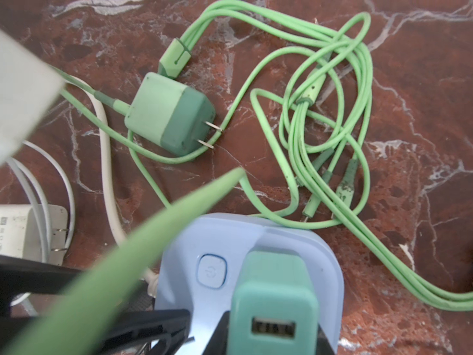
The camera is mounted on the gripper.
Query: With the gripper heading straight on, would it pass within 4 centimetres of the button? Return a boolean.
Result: true
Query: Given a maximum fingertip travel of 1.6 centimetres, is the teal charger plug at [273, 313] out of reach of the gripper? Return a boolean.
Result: true
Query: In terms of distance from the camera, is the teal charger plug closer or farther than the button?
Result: closer
